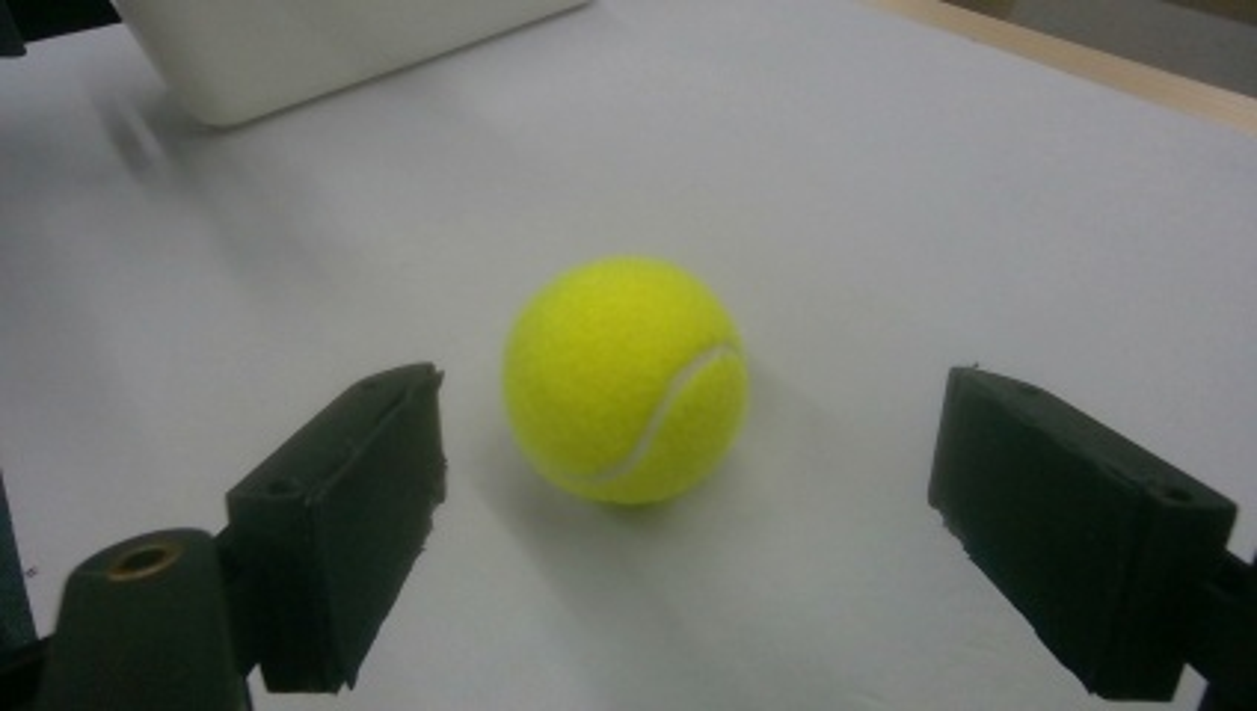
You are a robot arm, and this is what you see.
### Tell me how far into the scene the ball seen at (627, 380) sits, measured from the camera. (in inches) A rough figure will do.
Roughly 6 inches from the viewpoint.

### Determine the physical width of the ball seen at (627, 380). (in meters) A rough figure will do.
About 0.06 meters across.

